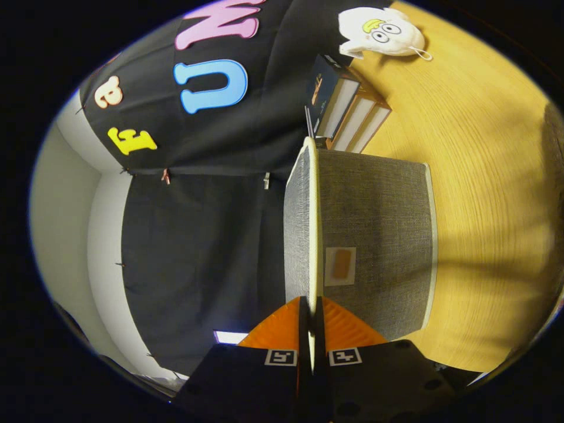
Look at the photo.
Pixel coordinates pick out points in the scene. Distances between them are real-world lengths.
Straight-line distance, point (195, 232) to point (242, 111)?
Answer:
Just about 82.4 centimeters.
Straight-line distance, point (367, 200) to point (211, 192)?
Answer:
Just about 112.6 centimeters.
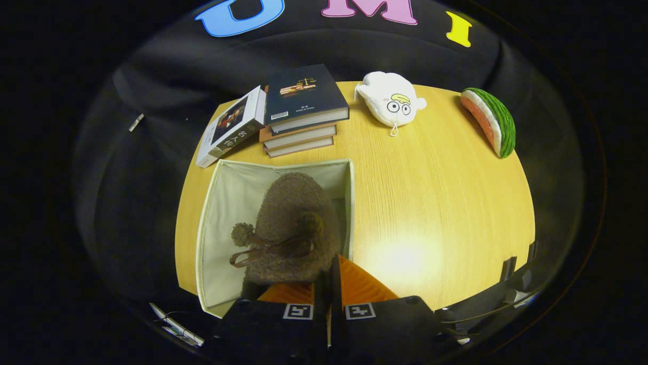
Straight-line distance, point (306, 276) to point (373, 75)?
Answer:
Just about 51.3 centimeters.
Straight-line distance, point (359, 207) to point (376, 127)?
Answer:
Just about 25.4 centimeters.
